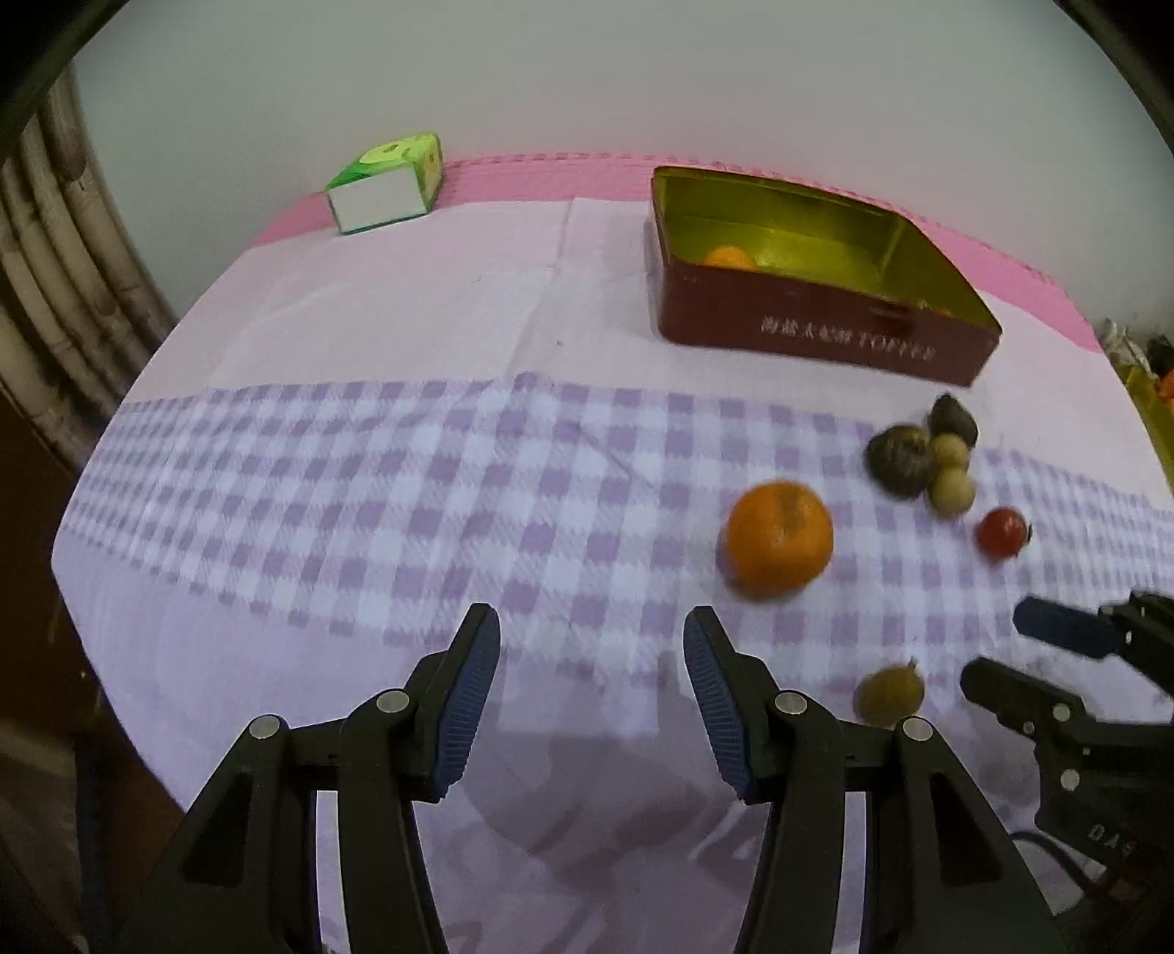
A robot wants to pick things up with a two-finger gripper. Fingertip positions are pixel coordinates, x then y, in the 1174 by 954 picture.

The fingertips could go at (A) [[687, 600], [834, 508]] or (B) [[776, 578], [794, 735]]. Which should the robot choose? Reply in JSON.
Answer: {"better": "A", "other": "finger_hits_object"}

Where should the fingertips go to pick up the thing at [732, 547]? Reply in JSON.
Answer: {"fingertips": [[709, 500], [829, 601]]}

